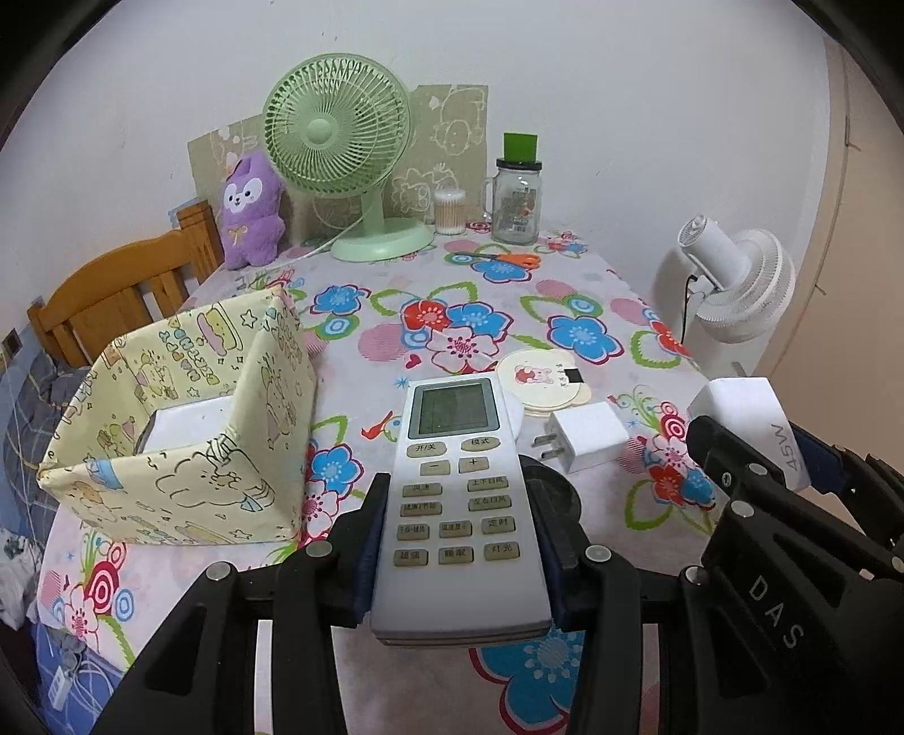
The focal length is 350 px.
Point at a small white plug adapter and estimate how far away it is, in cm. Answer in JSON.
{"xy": [585, 439], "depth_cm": 21.2}
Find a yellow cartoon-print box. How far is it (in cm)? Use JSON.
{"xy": [187, 453], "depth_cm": 11.6}
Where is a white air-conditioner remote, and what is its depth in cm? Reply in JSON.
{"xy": [458, 509], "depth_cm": 9.6}
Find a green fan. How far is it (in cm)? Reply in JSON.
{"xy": [345, 153], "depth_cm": 33.7}
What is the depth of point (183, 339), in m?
0.218
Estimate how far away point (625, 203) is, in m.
0.595
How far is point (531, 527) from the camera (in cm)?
8.8
